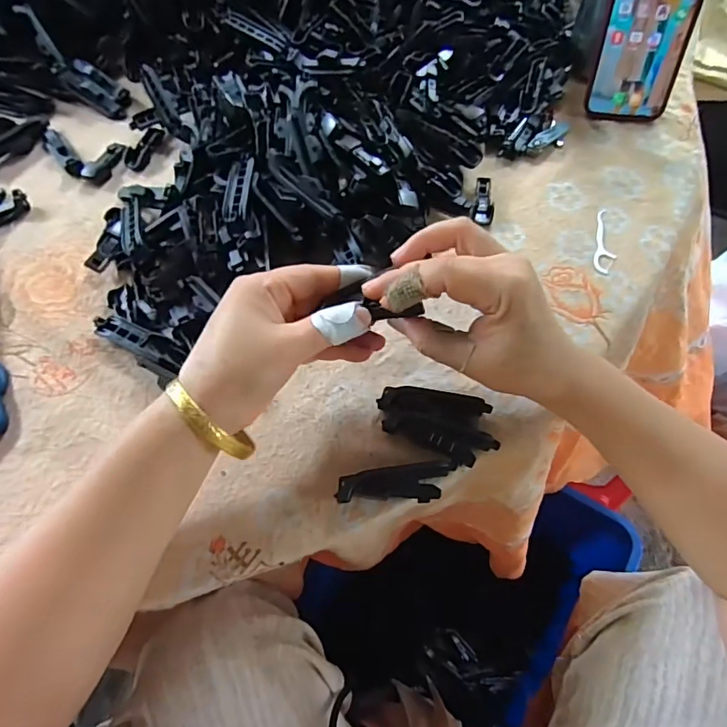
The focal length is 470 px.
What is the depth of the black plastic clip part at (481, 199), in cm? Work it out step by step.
Edge pixels: (488, 178), (479, 225)
Physical span: about 4.2 cm
Span in the image = sqrt((488 - 479)^2 + (225 - 178)^2) = 48 px
Depth = focal length * physical span / span in the image = 470 * 4.2 / 48 = 41.1 cm
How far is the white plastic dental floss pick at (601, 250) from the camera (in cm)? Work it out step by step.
Edge pixels: (604, 210), (599, 273)
Physical span: about 5.2 cm
Span in the image = sqrt((604 - 599)^2 + (273 - 210)^2) = 63 px
Depth = focal length * physical span / span in the image = 470 * 5.2 / 63 = 38.8 cm
